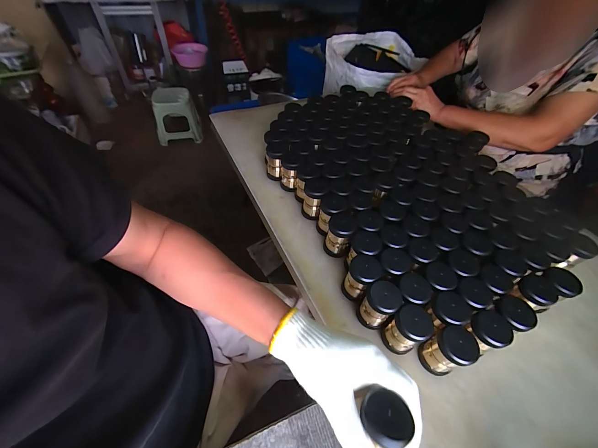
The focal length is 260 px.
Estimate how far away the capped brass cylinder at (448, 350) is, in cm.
34.7
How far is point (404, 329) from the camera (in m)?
0.337
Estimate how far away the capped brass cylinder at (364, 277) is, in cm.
40.6
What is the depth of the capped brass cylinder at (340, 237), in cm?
45.9
